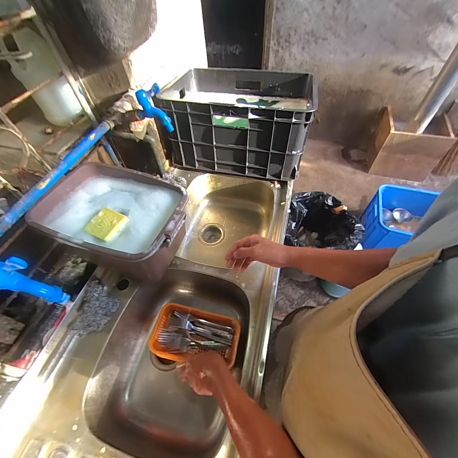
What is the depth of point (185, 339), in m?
0.583
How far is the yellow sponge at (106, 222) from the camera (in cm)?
54.8
